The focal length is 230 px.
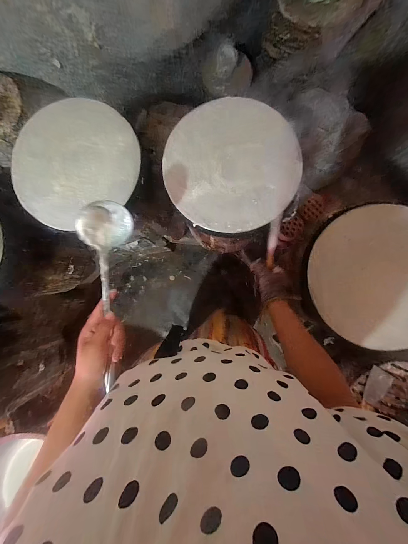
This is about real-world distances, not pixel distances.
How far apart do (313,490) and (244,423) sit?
0.240 feet

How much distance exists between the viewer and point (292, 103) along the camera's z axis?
1.24 meters

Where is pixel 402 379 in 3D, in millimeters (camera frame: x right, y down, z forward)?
(599, 324, 680)

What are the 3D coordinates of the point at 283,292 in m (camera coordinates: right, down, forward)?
(0.205, 0.052, 0.584)

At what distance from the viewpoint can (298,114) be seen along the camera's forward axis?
1260 millimetres

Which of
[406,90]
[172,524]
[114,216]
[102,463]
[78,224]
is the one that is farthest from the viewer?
[406,90]

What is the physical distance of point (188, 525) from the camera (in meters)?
0.17

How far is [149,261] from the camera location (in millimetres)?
1564

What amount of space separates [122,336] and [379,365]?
2.471 feet

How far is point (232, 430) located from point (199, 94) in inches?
63.59

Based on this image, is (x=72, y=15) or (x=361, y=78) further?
(x=361, y=78)

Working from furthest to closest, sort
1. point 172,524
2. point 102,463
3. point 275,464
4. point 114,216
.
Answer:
point 114,216 → point 102,463 → point 275,464 → point 172,524

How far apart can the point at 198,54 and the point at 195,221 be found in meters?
1.11

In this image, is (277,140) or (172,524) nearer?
(172,524)

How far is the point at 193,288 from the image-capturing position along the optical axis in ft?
5.12

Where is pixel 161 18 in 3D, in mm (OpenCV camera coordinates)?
(-185, -1095, 975)

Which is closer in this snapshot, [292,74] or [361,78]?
[292,74]

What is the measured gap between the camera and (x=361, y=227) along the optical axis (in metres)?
0.60

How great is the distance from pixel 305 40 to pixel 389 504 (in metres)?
1.49

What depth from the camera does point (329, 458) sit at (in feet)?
0.65

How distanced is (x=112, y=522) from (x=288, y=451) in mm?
151

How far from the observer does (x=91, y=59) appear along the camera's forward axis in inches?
37.34

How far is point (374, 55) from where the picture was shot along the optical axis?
1.15 meters
